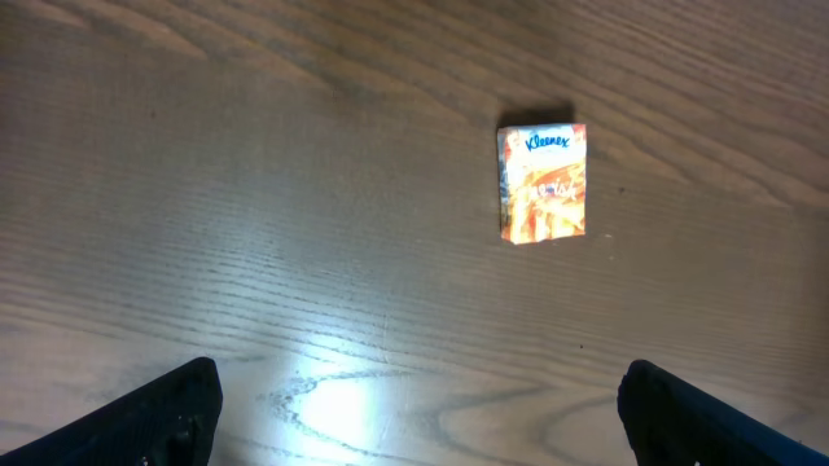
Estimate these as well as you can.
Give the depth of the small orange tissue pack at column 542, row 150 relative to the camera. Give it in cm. ~26.1 centimetres
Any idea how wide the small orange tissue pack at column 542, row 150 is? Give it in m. ~0.056 metres
